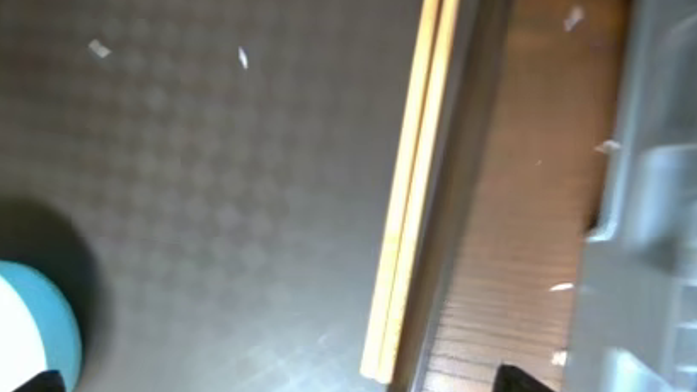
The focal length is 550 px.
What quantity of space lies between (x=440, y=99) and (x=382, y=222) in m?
0.06

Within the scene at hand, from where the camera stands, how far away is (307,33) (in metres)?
0.28

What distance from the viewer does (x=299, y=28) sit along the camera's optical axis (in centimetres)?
27.7

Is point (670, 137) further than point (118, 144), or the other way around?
point (118, 144)

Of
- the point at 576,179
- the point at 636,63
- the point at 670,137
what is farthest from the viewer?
the point at 576,179

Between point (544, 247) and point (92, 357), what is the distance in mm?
253

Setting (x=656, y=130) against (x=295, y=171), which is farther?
(x=295, y=171)

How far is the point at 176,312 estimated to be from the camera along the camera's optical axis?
296 mm

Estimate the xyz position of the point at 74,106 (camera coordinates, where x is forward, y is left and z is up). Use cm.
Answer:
(30.1, 15.7, 5.1)

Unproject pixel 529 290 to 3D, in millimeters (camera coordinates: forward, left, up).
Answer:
(266, -83, -44)

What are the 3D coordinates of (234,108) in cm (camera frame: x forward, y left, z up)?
(28.5, 6.0, 4.6)

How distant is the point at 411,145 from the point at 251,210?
8.8 cm

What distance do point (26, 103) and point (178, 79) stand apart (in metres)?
0.10

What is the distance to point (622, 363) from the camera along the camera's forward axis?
19.9 centimetres

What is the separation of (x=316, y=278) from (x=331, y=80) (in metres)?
0.10

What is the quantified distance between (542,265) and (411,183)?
0.07 metres

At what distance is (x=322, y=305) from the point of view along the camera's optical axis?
28.1 centimetres

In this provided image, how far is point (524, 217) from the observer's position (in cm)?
26.5

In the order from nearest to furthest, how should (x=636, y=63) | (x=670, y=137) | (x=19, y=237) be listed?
1. (x=670, y=137)
2. (x=636, y=63)
3. (x=19, y=237)

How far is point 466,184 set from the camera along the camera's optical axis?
26.6 cm

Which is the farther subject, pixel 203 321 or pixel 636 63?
pixel 203 321

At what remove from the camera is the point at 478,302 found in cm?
27.0

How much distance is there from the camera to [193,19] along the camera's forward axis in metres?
0.29
